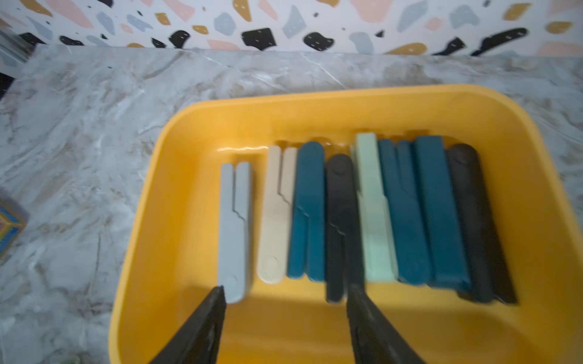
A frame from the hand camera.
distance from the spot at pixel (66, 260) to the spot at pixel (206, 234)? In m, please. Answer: 0.194m.
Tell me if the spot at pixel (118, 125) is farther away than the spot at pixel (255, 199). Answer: Yep.
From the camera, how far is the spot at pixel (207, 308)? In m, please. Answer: 0.077m.
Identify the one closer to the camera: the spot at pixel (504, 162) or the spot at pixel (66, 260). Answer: The spot at pixel (504, 162).
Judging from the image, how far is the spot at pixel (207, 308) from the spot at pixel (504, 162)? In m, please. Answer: 0.260m.
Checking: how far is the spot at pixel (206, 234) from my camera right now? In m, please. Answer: 0.248m.
